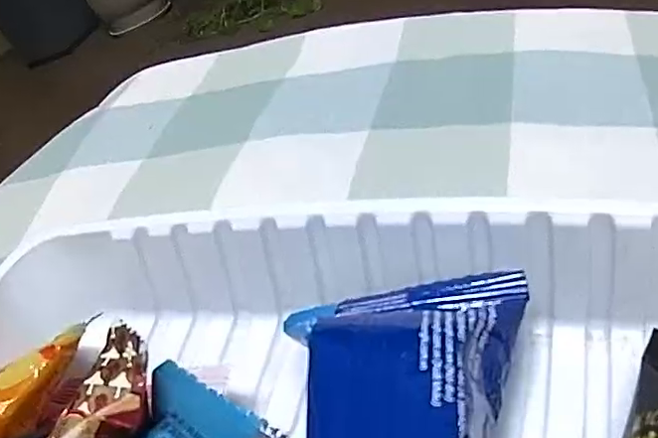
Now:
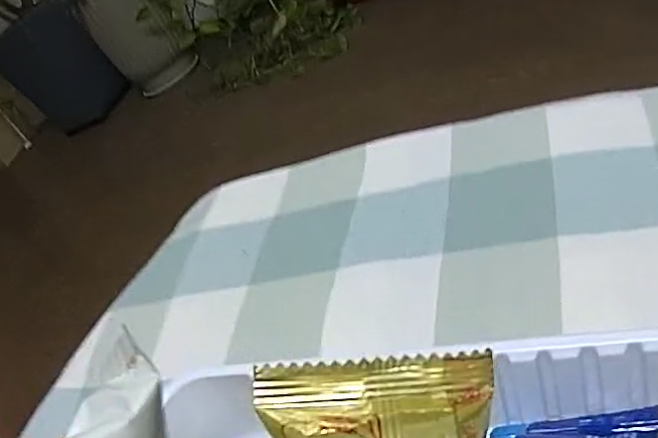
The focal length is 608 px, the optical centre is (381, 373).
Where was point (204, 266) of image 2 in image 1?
[104, 141]
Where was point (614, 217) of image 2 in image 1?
[582, 111]
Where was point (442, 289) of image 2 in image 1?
[363, 161]
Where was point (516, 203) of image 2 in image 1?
[466, 89]
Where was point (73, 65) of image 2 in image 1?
out of view
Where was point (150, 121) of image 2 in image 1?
[111, 59]
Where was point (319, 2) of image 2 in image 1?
out of view
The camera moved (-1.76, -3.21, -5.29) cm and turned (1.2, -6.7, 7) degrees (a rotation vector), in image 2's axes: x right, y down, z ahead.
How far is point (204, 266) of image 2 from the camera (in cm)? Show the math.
Same point in image 1: (104, 141)
Lens distortion: too large to triangulate
Depth by eye ~ 33.8 cm
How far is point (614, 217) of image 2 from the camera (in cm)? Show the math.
Same point in image 1: (582, 111)
Lens distortion: too large to triangulate
Depth by eye ~ 23.9 cm
